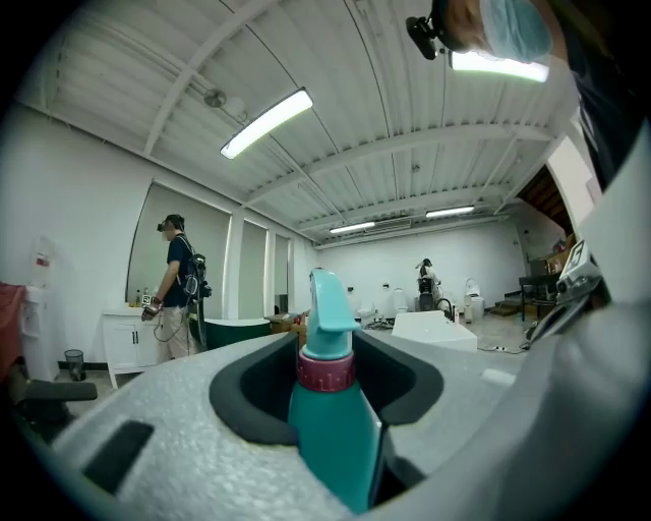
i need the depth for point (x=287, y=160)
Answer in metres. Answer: 2.09 meters
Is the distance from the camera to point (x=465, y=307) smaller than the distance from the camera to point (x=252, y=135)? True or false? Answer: false
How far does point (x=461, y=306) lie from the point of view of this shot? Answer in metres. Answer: 3.40 meters
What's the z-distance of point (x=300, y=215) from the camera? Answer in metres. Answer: 3.87 meters
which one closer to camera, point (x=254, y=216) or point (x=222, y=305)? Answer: point (x=222, y=305)
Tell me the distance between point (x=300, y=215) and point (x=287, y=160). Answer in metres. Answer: 1.83 meters
